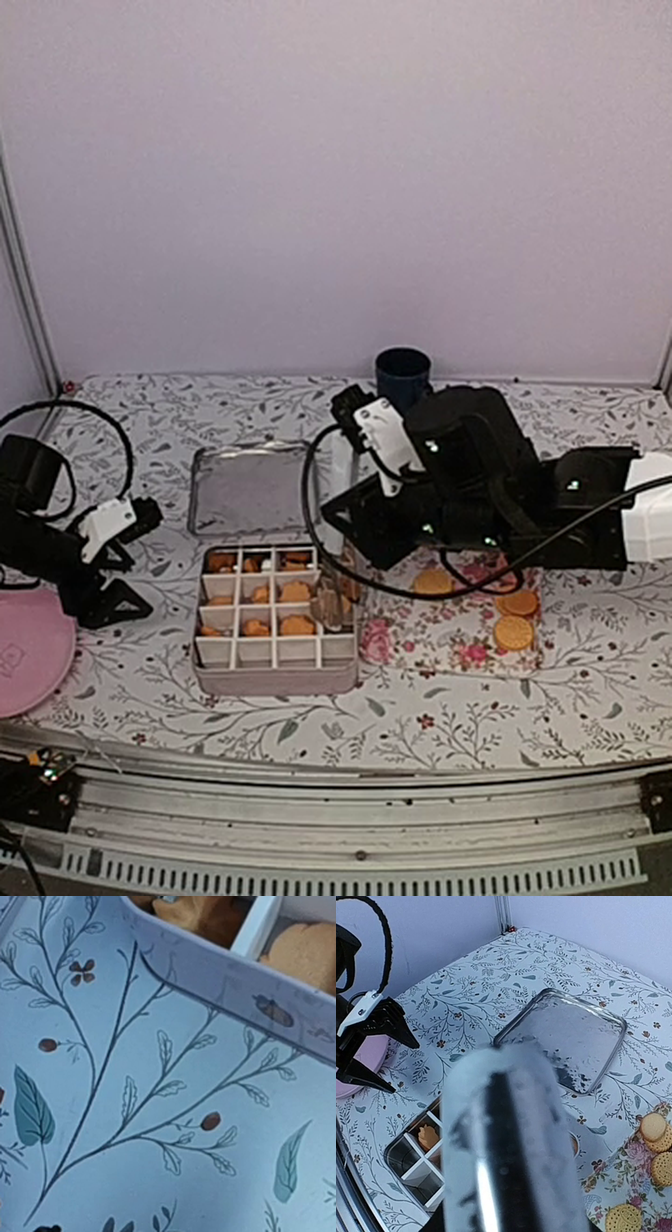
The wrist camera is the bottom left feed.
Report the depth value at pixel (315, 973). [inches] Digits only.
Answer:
5.7
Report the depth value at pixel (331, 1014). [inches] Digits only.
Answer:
4.6
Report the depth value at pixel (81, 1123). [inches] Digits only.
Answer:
6.6
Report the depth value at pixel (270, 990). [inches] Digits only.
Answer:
4.8
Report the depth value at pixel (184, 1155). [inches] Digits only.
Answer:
6.4
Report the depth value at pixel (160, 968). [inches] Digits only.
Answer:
6.4
